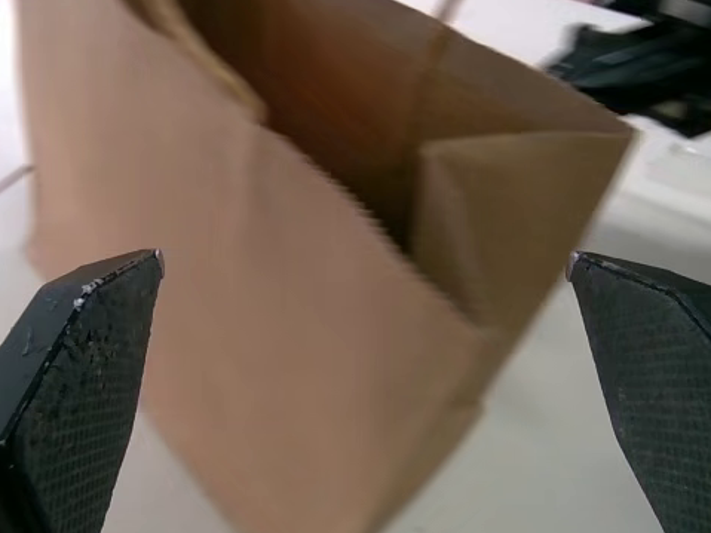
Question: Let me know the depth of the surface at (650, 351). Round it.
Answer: 3 inches.

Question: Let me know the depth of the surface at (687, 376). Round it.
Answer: 3 inches.

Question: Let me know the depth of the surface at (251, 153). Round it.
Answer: 5 inches.

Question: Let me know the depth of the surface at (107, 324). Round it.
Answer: 3 inches.

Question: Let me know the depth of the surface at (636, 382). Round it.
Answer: 3 inches.

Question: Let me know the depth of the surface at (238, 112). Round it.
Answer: 5 inches.

